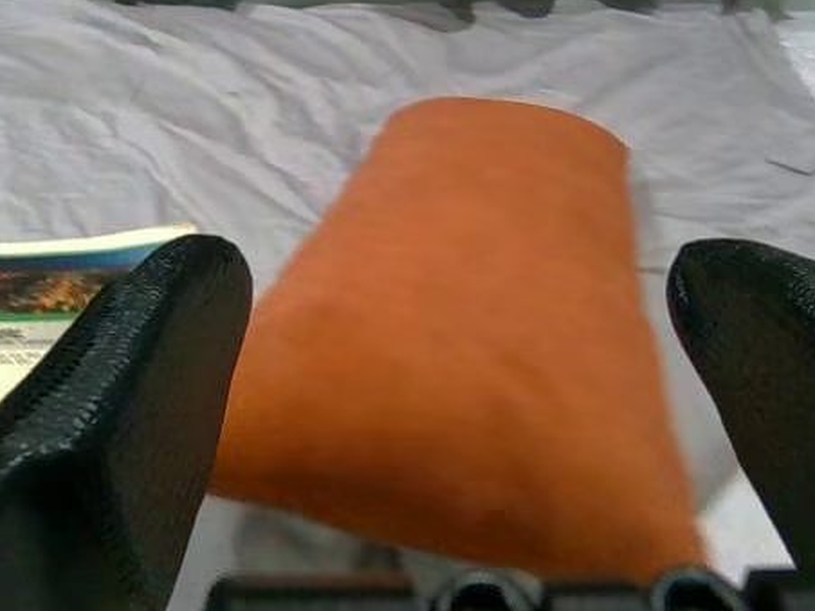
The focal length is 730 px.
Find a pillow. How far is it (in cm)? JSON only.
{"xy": [464, 312], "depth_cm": 33.1}
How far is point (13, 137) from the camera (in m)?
0.796
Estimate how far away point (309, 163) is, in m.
0.741
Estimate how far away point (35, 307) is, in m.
0.561
